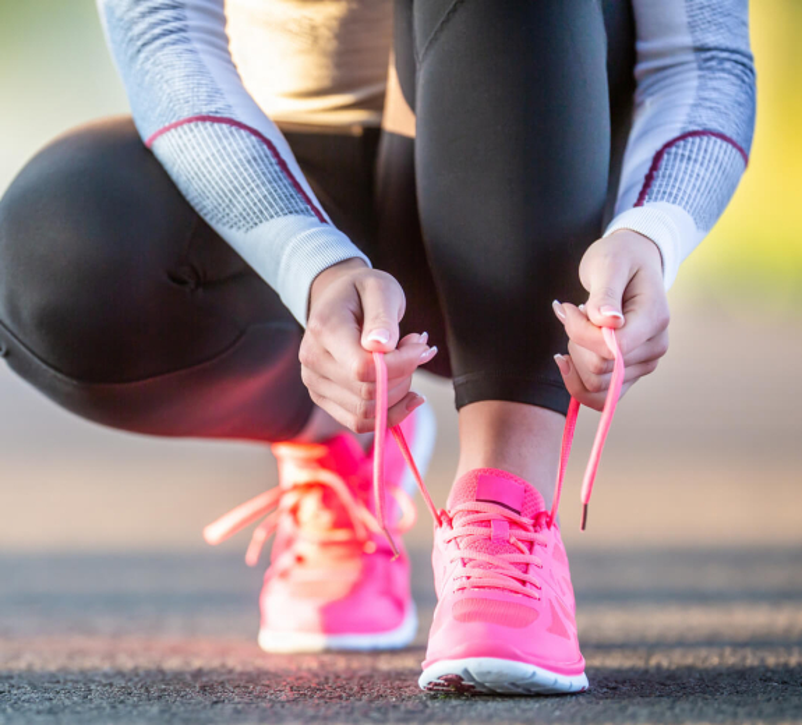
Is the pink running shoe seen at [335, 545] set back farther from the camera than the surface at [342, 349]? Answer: Yes
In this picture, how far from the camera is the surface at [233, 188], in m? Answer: 0.794 m
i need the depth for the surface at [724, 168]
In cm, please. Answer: 80.4 cm
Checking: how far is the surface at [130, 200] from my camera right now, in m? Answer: 0.873 m
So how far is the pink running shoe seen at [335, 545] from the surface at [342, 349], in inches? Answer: 13.2 in
